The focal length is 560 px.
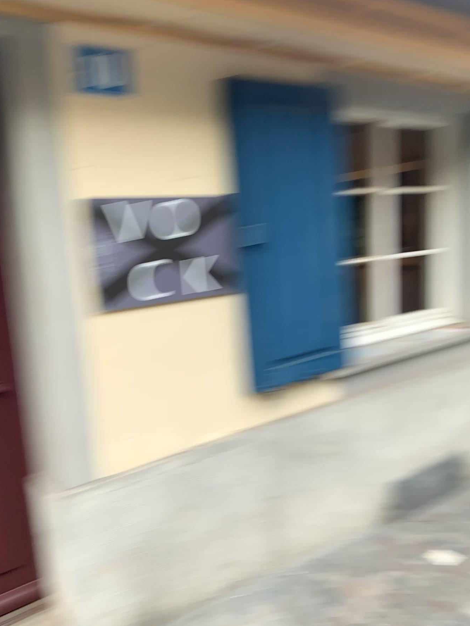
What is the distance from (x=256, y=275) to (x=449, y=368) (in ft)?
5.34

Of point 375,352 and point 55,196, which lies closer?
point 55,196

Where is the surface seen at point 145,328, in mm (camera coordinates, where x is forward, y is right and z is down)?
(2061, -326, 57)

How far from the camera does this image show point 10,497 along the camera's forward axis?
202 cm

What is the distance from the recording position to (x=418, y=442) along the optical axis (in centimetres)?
319

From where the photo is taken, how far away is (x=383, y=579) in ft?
8.15

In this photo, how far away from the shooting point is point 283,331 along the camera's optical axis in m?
2.43

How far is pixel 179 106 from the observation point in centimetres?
211

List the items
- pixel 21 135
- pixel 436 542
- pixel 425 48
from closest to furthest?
1. pixel 21 135
2. pixel 425 48
3. pixel 436 542

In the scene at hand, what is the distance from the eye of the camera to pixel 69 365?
189cm

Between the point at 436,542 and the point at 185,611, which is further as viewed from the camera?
the point at 436,542

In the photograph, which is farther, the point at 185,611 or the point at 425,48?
the point at 425,48

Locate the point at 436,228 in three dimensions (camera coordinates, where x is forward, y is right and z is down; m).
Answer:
(3.53, 1.26, -0.53)

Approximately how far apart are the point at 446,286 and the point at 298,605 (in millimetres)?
2166

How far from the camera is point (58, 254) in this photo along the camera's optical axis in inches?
72.8

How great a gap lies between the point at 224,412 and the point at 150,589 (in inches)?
28.3

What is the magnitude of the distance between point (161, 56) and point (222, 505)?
1747 mm

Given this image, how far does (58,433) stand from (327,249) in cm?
141

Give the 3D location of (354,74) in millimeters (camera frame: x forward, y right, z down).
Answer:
(2692, 568, -1132)

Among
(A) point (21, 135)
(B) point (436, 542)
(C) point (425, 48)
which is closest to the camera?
(A) point (21, 135)

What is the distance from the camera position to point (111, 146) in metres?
1.95

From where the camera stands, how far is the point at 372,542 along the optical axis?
2778 millimetres

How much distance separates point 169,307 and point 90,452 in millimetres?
589
